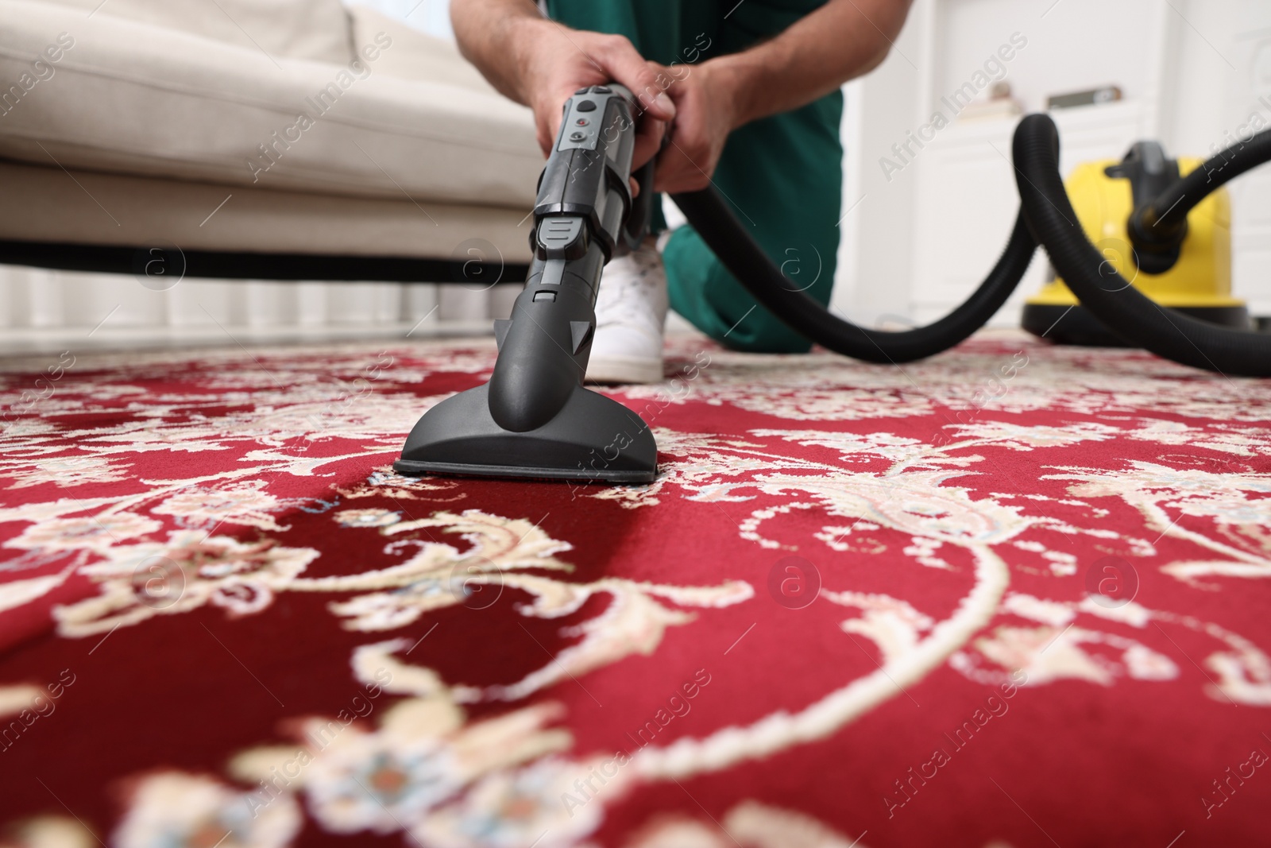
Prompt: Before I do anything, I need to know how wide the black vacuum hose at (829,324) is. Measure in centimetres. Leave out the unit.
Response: 4

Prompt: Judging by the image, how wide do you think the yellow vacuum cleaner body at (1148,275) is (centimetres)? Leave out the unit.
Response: 35

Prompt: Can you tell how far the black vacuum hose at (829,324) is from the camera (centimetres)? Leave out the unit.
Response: 127

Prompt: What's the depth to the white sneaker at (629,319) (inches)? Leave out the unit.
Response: 46

